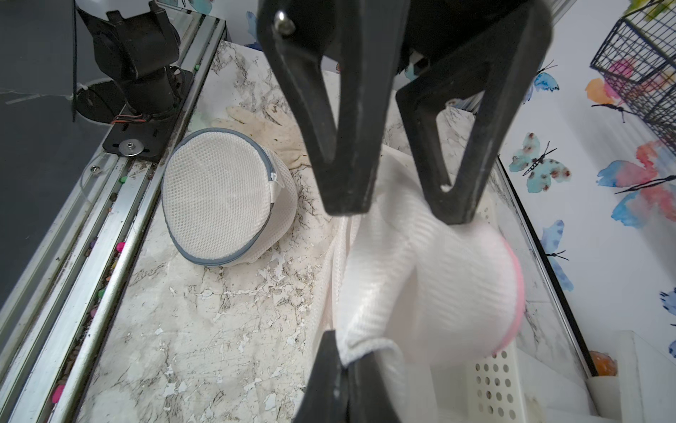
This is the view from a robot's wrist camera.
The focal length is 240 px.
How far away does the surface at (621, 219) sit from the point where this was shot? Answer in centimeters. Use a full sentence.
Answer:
From where the picture was taken, the surface at (621, 219) is about 43.2 centimetres away.
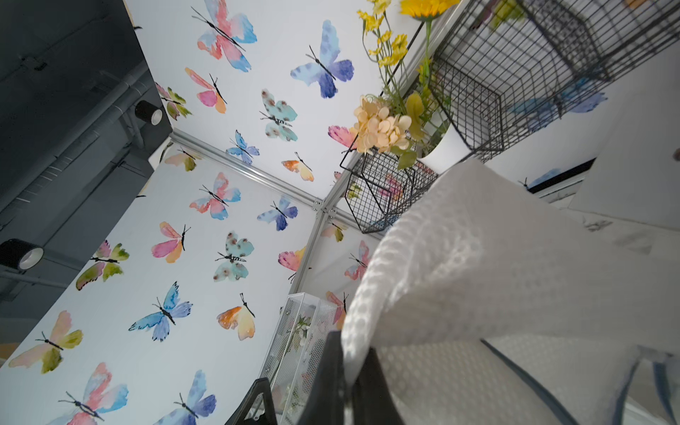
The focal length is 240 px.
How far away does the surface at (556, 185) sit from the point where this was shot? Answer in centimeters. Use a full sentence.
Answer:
From where the picture was taken, the surface at (556, 185) is about 51.2 centimetres away.
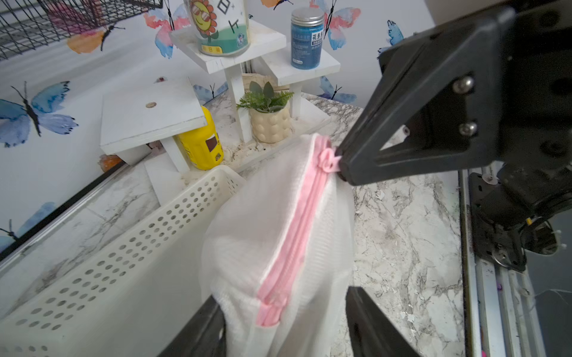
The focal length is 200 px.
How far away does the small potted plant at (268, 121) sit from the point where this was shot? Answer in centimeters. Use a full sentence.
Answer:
From where the picture was taken, the small potted plant at (268, 121) is about 45.6 centimetres away.
